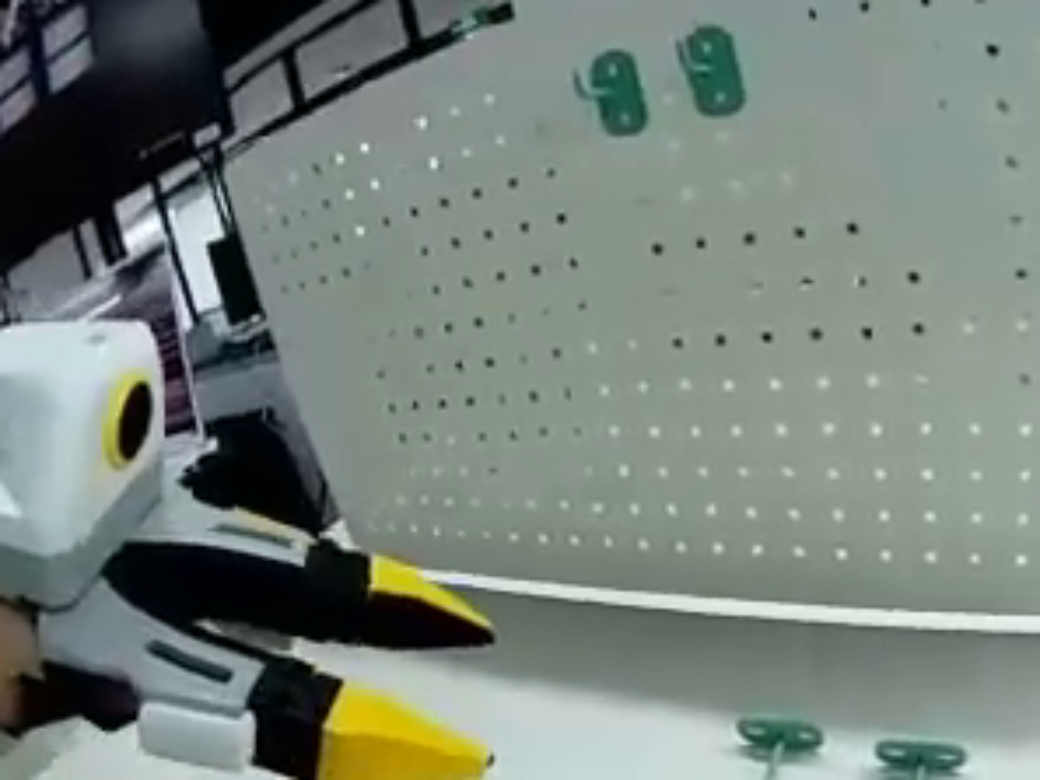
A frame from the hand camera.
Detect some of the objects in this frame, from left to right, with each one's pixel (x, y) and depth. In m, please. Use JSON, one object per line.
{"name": "green hook", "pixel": [611, 82], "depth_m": 0.327}
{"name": "green hook", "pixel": [709, 57], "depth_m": 0.301}

